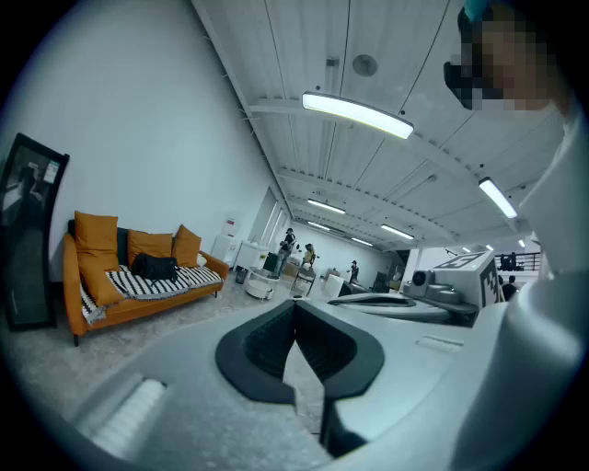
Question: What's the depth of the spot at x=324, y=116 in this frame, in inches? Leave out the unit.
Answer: 53.5

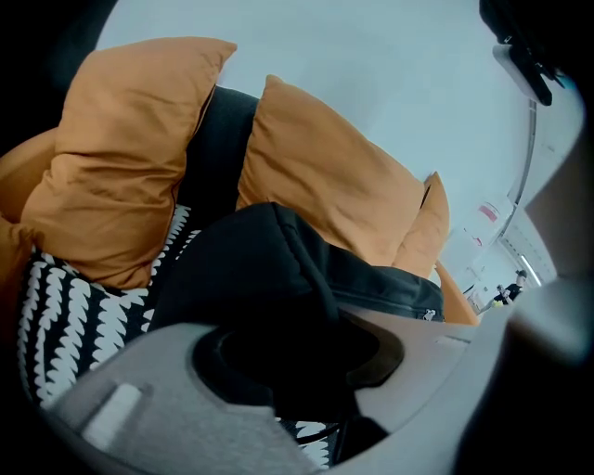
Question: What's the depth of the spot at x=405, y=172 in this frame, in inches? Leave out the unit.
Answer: 11.3

